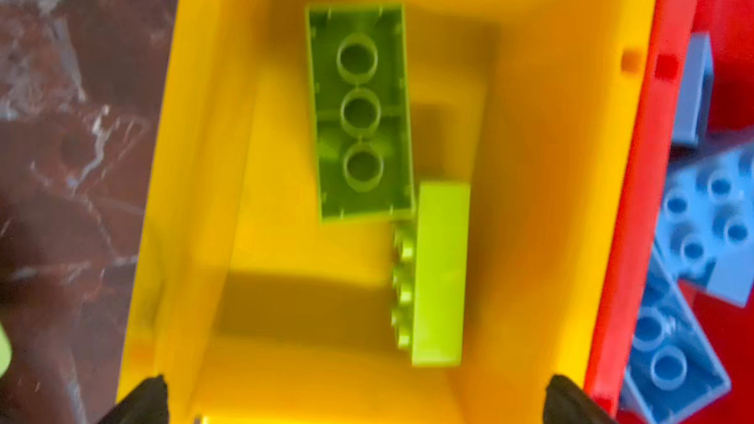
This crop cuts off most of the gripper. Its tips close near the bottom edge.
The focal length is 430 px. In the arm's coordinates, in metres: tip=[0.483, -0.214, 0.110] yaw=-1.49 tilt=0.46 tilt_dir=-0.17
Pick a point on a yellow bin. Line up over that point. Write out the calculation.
Yellow bin: at (203, 108)
Spot straight below the gripper: (325, 278)
Error right in the picture ≈ -0.034 m
Error up in the picture ≈ 0.061 m
Picture right, in the arm's axes = (cos(yaw), sin(yaw)) = (cos(-1.49), sin(-1.49)) = (0.081, -0.997)
Picture up, in the arm's axes = (-sin(yaw), cos(yaw)) = (0.997, 0.081)
Move = error right × picture right + error up × picture up = -0.034 × (0.081, -0.997) + 0.061 × (0.997, 0.081) = (0.058, 0.039) m
Goal = tip + move = (0.483, -0.214) + (0.058, 0.039) = (0.541, -0.175) m
Length of the move = √(0.058² + 0.039²) = 0.070 m
Lined up already (within 0.02 m)? 0.070 ≥ 0.02, so no
